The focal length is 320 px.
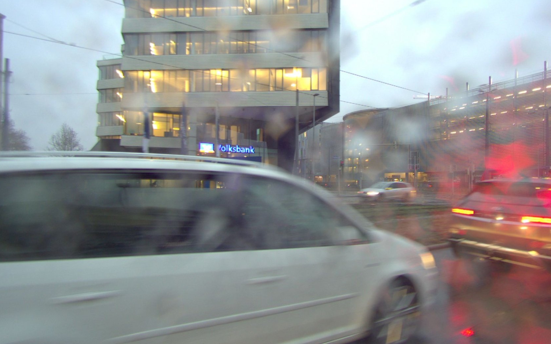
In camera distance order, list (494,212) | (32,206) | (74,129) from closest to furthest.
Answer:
(32,206) → (74,129) → (494,212)

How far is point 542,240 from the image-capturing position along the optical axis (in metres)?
4.56

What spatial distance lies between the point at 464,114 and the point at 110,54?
90.1 metres

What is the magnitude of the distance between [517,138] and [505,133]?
278 cm

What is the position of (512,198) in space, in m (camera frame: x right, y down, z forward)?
(3.73, 0.41, 4.99)

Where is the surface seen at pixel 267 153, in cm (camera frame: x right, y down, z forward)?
(-94, -215, 4018)

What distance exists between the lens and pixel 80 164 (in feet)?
6.21

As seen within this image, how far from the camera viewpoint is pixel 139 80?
2.14 metres

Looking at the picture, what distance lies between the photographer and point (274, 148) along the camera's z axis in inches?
1583

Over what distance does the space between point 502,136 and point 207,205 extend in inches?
3353

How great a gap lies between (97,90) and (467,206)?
5520mm

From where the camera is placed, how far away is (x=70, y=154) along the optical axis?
1.96m

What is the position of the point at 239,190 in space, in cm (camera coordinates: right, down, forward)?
(-26, 12, 231)

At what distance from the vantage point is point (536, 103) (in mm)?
64920

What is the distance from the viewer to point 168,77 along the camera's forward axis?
6.78ft

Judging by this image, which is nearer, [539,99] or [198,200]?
[198,200]

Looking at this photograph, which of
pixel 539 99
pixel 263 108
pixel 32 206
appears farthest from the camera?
pixel 539 99

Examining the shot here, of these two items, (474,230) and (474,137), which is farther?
(474,137)

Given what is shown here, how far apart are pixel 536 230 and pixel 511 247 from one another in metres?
0.43

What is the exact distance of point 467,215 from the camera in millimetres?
5344

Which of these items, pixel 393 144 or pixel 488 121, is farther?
pixel 488 121

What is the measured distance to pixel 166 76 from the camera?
205cm

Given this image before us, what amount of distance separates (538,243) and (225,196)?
4.85 m
